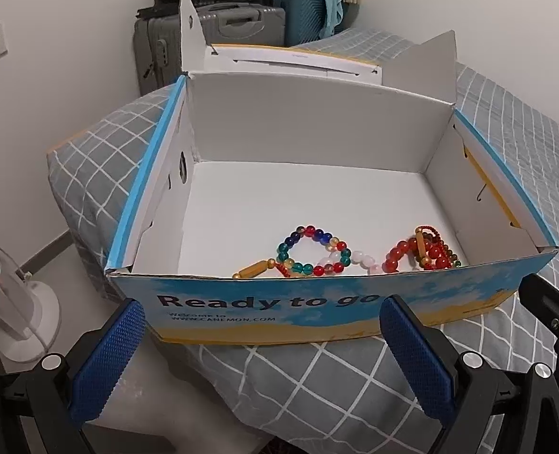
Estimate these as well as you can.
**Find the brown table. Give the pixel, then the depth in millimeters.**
I don't see the brown table anywhere in the frame.

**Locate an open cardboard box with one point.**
x=311, y=304

